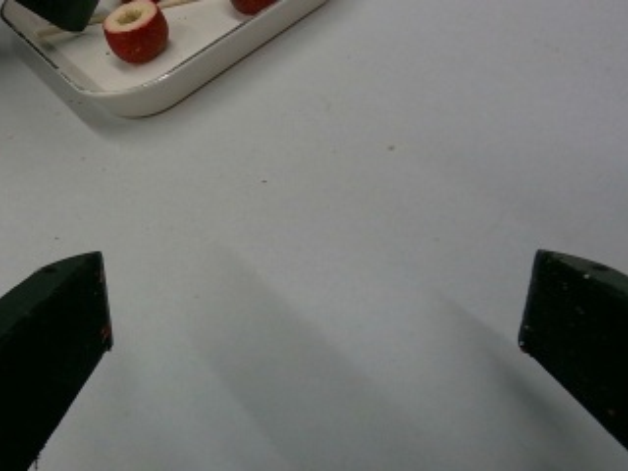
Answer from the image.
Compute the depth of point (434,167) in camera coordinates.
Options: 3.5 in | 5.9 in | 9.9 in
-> 5.9 in
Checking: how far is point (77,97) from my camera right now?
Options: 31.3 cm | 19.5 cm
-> 19.5 cm
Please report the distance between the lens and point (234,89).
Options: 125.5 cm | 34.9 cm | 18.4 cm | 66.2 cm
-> 18.4 cm
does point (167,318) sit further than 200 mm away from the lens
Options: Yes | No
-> No
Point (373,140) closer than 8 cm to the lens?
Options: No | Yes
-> No
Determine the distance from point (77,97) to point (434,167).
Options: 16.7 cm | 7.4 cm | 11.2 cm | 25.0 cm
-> 16.7 cm
